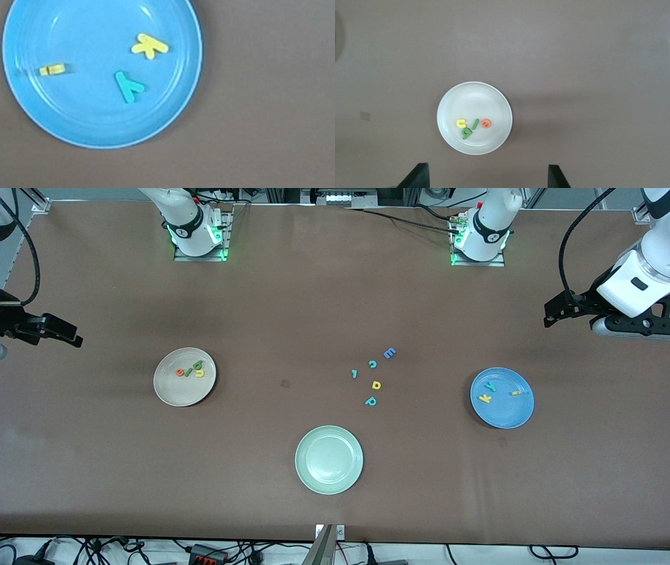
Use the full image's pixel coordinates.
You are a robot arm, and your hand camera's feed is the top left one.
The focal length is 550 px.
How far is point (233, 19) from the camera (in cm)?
56.3
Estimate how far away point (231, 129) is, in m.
0.578
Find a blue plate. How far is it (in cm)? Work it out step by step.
Pixel: (68, 20)
Edge pixels: (2, 49), (202, 49)
Apparent size = 202 - 2 = 200 px
Actual size: about 19.8 cm
Distance = focal length * actual size / apparent size = 550 * 19.8 / 200 = 54.5 cm
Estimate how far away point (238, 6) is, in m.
0.561
